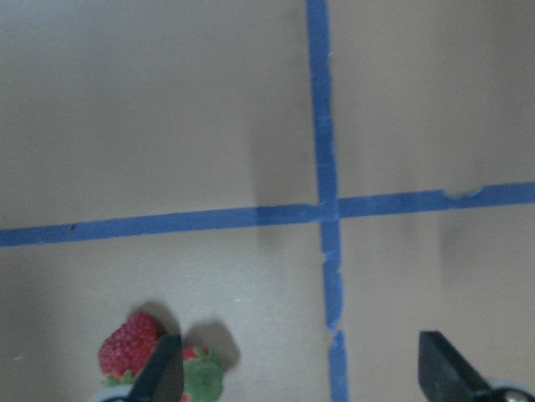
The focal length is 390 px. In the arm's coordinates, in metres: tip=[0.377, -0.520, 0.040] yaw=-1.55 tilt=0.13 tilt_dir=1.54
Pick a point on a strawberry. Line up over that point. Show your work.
Strawberry: at (125, 352)
Where the gripper would land: (303, 305)
Gap right in the image ≈ -0.086 m
Gap up in the image ≈ -0.017 m
Image right, in the arm's axes = (cos(yaw), sin(yaw)) = (cos(-1.55), sin(-1.55)) = (0.021, -1.000)
Image up, in the arm's axes = (-sin(yaw), cos(yaw)) = (1.000, 0.021)
Move = gap right × image right + gap up × image up = -0.086 × (0.021, -1.000) + (-0.017) × (1.000, 0.021) = (-0.019, 0.086) m
Goal = tip + move = (0.377, -0.520) + (-0.019, 0.086) = (0.358, -0.434) m
Distance to move = √((-0.019)² + 0.086²) = 0.088 m
Lined up before moving (within 0.02 m)? 0.088 ≥ 0.02, so no
